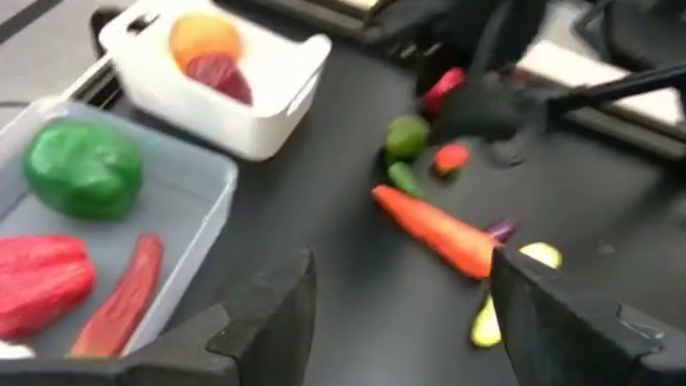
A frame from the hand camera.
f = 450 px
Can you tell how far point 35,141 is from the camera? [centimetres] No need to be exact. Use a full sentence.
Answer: From the lens, point 35,141 is about 37 centimetres away.
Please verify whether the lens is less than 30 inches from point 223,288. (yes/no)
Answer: yes
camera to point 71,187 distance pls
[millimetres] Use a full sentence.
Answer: The depth of point 71,187 is 365 millimetres.
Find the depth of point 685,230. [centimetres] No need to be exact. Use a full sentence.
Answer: Looking through the camera, point 685,230 is about 54 centimetres away.
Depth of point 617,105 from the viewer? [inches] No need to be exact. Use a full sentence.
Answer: From the viewpoint of this photo, point 617,105 is 25 inches away.
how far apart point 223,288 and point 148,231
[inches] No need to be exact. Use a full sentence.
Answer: Measured in 3D, the distance from point 223,288 to point 148,231 is 3 inches.
